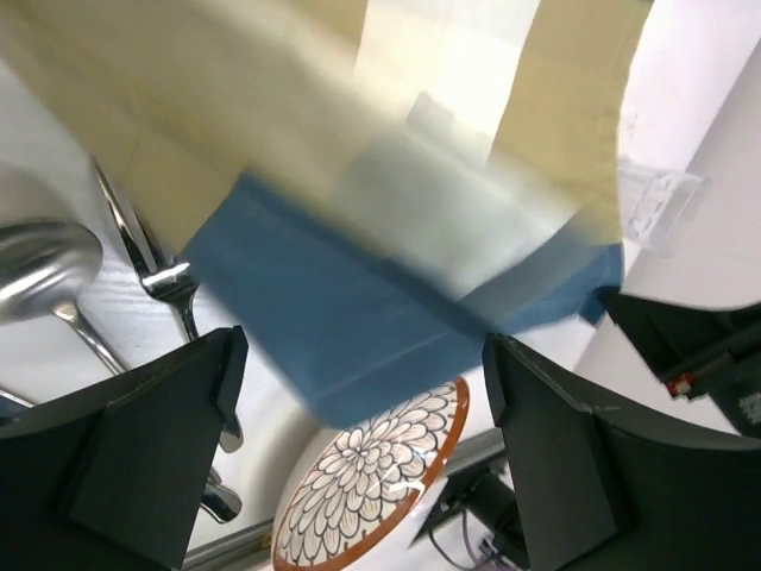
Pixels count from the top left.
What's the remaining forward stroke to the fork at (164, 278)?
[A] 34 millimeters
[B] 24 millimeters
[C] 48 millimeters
[C] 48 millimeters

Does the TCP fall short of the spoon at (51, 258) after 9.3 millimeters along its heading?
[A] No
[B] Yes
[B] Yes

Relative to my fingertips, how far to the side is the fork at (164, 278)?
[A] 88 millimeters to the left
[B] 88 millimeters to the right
[A] 88 millimeters to the left

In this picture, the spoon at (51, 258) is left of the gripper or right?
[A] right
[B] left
[B] left

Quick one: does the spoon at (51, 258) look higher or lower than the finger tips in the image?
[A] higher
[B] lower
[A] higher

